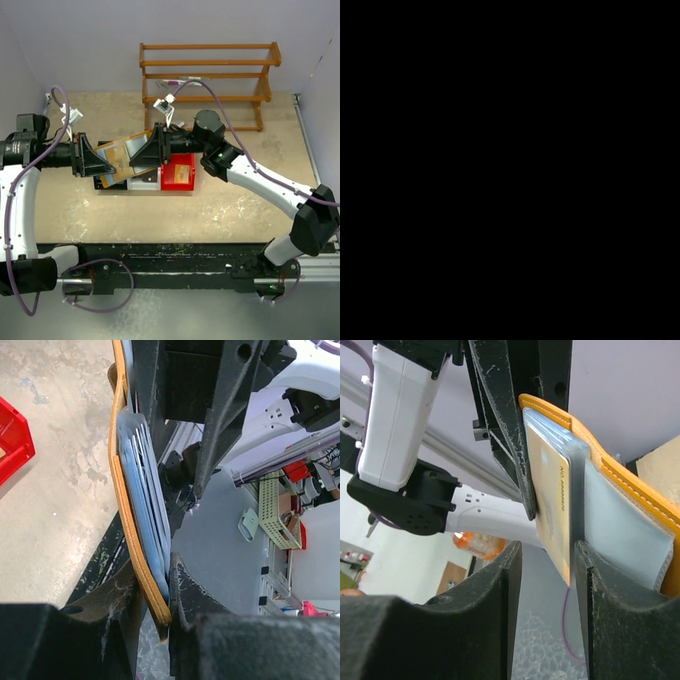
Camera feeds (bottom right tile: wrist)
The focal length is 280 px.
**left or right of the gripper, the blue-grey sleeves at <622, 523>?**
Should be right.

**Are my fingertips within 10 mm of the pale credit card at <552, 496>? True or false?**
false

